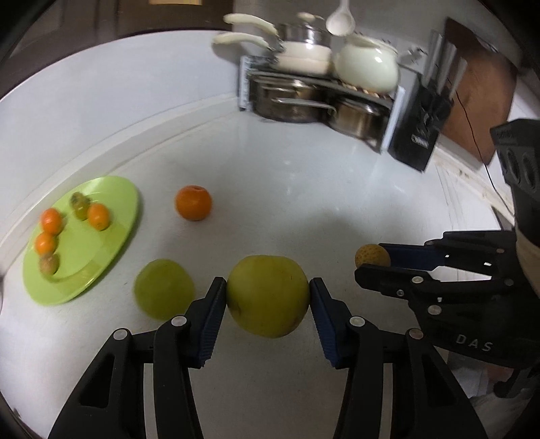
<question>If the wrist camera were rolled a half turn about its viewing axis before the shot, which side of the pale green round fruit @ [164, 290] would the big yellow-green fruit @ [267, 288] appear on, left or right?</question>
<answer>left</answer>
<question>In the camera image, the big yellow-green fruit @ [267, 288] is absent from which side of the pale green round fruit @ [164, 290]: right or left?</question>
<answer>left</answer>
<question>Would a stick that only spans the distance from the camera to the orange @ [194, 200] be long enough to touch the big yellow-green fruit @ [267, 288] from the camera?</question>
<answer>yes</answer>
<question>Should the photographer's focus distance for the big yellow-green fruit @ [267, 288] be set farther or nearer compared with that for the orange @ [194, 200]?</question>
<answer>nearer</answer>
